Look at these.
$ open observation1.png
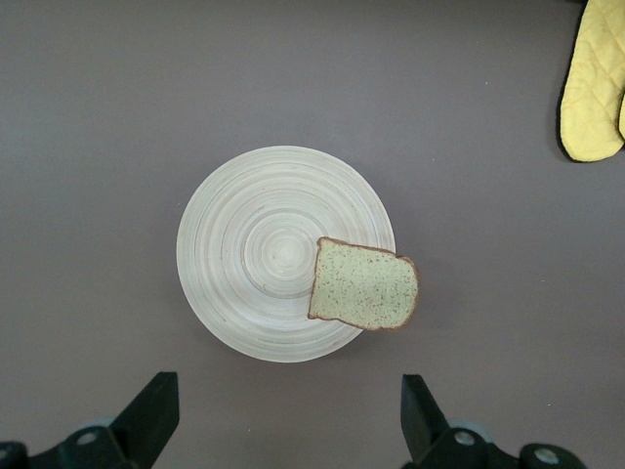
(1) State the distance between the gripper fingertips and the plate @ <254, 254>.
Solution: Around 39.3 cm, I'd say.
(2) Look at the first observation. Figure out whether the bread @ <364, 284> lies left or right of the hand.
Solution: From what I can see, right.
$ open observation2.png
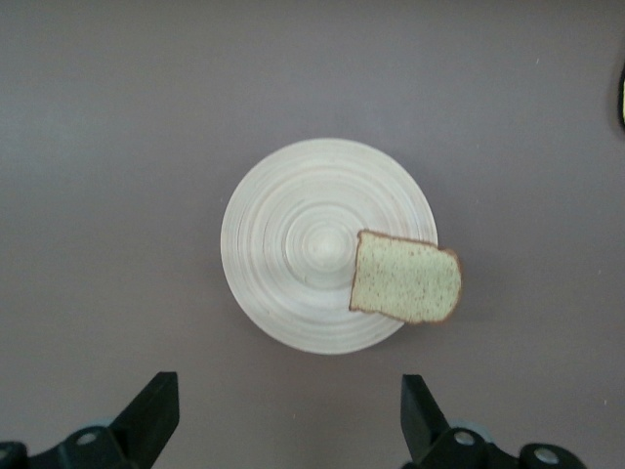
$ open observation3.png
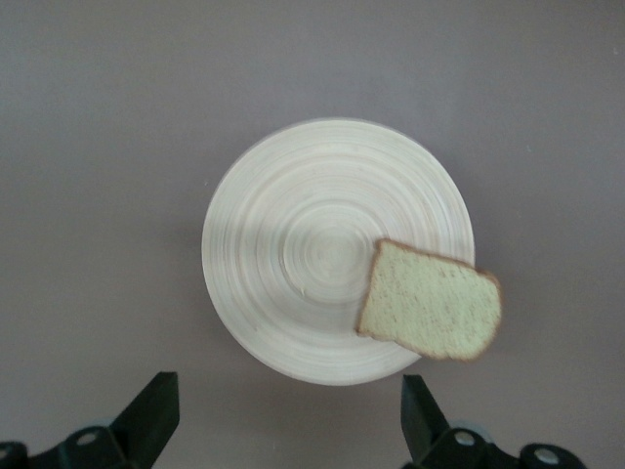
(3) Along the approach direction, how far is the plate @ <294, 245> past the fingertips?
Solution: 28.4 cm more.
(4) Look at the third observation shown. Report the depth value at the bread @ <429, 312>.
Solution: 40.8 cm.
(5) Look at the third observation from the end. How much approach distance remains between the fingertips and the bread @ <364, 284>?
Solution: Approx. 34.1 cm.
